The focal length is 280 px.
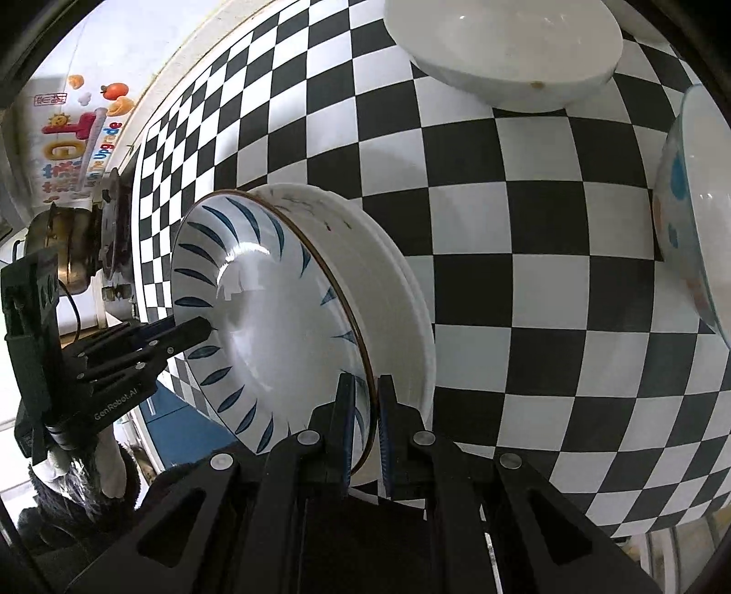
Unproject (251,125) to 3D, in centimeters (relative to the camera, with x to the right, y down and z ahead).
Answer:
(-9.3, -15.3, 18.7)

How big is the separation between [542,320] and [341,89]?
0.185 m

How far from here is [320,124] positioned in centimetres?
15.8

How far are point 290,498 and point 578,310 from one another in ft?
0.471

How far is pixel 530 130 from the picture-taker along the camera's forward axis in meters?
0.101

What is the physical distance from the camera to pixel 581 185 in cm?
9.7

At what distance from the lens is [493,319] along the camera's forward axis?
13.4cm

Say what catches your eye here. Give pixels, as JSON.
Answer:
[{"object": "metal pot", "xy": [75, 242]}, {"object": "dotted bowl", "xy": [685, 206]}, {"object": "white bowl", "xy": [502, 59]}]

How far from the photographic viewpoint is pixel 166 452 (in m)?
0.799

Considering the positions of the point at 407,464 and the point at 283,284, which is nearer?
the point at 407,464

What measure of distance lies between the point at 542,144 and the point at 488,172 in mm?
35

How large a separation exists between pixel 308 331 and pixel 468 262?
9.4 centimetres

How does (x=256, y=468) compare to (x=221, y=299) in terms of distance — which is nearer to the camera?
(x=256, y=468)

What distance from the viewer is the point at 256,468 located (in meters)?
0.065

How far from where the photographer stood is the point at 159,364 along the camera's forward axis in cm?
17.2

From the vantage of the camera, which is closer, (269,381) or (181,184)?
(269,381)

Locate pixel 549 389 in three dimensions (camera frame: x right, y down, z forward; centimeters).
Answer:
(10.2, 4.4, 12.3)

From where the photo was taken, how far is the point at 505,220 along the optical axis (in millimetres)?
121
